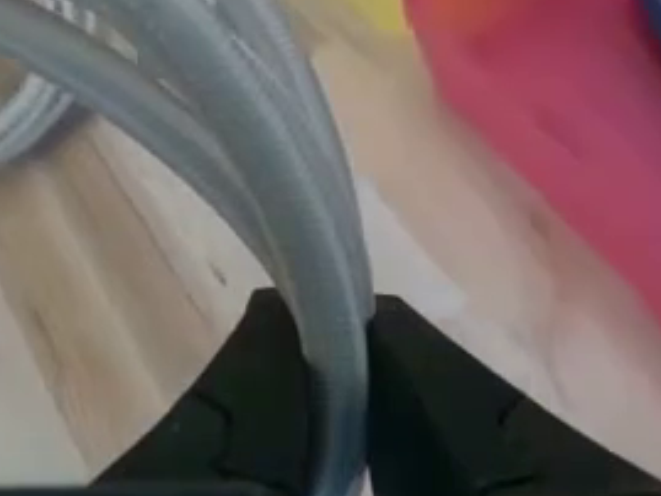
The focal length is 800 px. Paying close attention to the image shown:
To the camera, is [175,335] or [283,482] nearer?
[283,482]

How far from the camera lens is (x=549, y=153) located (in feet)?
1.138

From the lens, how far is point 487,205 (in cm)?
36.0

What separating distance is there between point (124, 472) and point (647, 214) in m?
0.322

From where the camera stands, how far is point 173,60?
77mm

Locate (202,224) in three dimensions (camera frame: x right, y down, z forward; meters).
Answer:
(-0.061, -0.011, 0.379)

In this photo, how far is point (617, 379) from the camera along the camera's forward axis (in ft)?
1.069

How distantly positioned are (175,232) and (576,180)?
181 mm

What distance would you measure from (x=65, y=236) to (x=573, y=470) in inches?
14.04

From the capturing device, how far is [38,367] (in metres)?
0.366

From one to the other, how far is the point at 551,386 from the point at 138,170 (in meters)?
0.215

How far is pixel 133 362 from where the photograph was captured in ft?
1.181

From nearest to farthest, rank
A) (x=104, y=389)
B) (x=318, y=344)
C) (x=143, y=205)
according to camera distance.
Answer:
(x=318, y=344), (x=104, y=389), (x=143, y=205)

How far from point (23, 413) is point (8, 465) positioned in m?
0.023

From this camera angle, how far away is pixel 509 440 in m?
0.070

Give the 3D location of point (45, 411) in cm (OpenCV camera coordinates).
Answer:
(-12.9, 7.3, 35.8)

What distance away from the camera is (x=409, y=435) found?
7.9cm

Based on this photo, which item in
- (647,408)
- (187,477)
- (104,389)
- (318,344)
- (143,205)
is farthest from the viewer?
(143,205)

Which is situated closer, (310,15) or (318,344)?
(318,344)

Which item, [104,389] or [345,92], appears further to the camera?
[345,92]

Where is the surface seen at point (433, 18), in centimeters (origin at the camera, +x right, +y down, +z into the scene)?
(4.2, -9.5, 33.3)

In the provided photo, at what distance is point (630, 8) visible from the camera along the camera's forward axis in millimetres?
382
